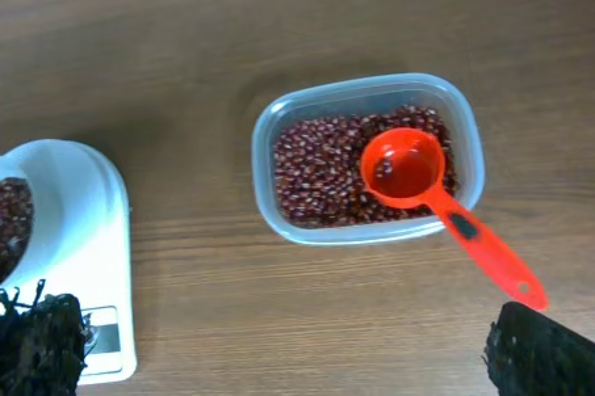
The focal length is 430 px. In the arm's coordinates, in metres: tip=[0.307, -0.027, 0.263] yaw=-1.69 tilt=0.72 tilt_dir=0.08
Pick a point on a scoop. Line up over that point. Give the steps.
Scoop: at (403, 160)
Spot straight below the gripper: (352, 295)
Gap right in the image ≈ 0.045 m
Gap up in the image ≈ 0.101 m
Image right, in the arm's axes = (cos(yaw), sin(yaw)) = (cos(-1.69), sin(-1.69)) = (-0.119, -0.993)
Image up, in the arm's axes = (-sin(yaw), cos(yaw)) = (0.993, -0.119)
Move = gap right * image right + gap up * image up = 0.045 * (-0.119, -0.993) + 0.101 * (0.993, -0.119) = (0.095, -0.057) m
Target = tip + move = (0.307, -0.027) + (0.095, -0.057) = (0.402, -0.084) m
Length of the move = sqrt(0.095^2 + (-0.057)^2) = 0.111 m
Lined up before the move (within 0.02 m)? 0.111 >= 0.02, so no
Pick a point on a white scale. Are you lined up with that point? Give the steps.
White scale: at (65, 164)
Spot straight below the gripper: (352, 295)
Gap right in the image ≈ -0.256 m
Gap up in the image ≈ 0.113 m
Image right, in the arm's axes = (cos(yaw), sin(yaw)) = (cos(-1.69), sin(-1.69)) = (-0.119, -0.993)
Image up, in the arm's axes = (-sin(yaw), cos(yaw)) = (0.993, -0.119)
Move = gap right * image right + gap up * image up = -0.256 * (-0.119, -0.993) + 0.113 * (0.993, -0.119) = (0.143, 0.241) m
Target = tip + move = (0.307, -0.027) + (0.143, 0.241) = (0.450, 0.214) m
Length of the move = sqrt(0.143^2 + 0.241^2) = 0.280 m
Lined up (within 0.02 m)? 0.280 >= 0.02, so no
